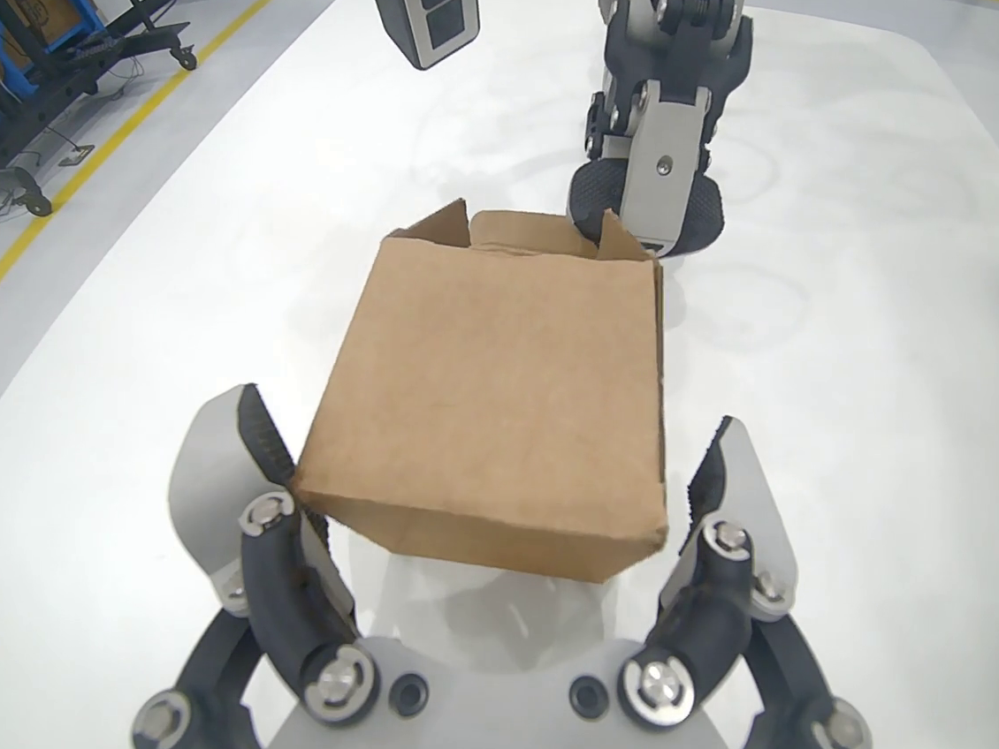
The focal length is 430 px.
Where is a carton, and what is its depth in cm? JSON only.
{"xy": [486, 421], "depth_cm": 10.1}
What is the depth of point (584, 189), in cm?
15.7
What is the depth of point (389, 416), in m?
0.102
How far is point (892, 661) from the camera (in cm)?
13.7
